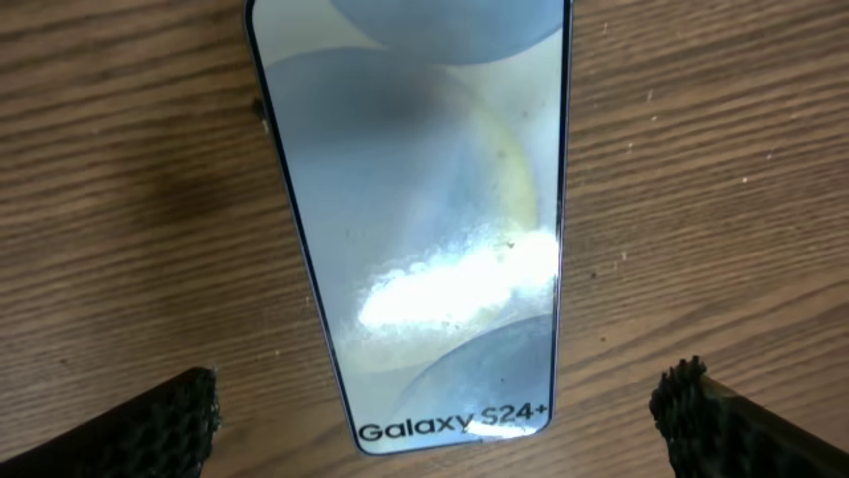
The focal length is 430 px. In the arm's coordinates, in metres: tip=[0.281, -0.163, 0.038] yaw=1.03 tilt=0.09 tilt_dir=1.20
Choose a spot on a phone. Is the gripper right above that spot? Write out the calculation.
Phone: at (414, 85)
Where the gripper would land: (410, 294)
Gap right in the picture ≈ 0.001 m
Gap up in the picture ≈ 0.060 m
Picture right, in the arm's axes = (cos(yaw), sin(yaw)) = (cos(1.03), sin(1.03)) = (0.515, 0.857)
Picture up, in the arm's axes = (-sin(yaw), cos(yaw)) = (-0.857, 0.515)
Move = gap right × picture right + gap up × picture up = 0.001 × (0.515, 0.857) + 0.060 × (-0.857, 0.515) = (-0.051, 0.032) m
Target = tip + move = (0.281, -0.163) + (-0.051, 0.032) = (0.230, -0.131) m
Distance to move = √((-0.051)² + 0.032²) = 0.060 m
Lined up (within 0.02 m)? 0.060 ≥ 0.02, so no
